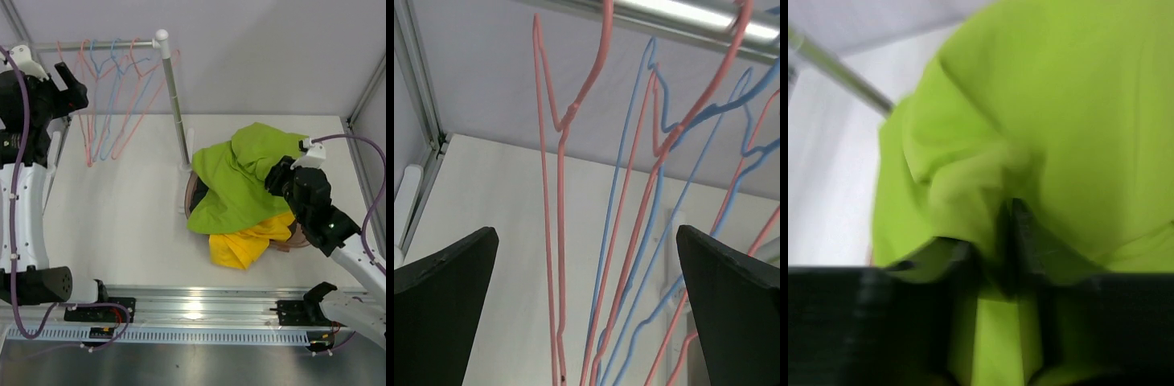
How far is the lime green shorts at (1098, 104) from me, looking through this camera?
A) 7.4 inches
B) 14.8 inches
A) 7.4 inches
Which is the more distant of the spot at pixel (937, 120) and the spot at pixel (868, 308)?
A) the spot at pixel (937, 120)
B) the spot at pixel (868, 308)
A) the spot at pixel (937, 120)
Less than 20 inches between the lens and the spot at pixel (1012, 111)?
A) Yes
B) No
A) Yes
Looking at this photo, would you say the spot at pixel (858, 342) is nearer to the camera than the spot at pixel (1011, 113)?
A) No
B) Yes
B) Yes
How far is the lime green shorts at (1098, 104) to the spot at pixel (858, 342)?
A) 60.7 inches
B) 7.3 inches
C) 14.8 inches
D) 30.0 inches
B) 7.3 inches
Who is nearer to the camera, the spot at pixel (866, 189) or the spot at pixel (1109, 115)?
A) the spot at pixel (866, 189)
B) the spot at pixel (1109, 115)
B) the spot at pixel (1109, 115)
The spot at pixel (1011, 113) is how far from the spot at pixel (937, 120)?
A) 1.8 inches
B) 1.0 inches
A) 1.8 inches
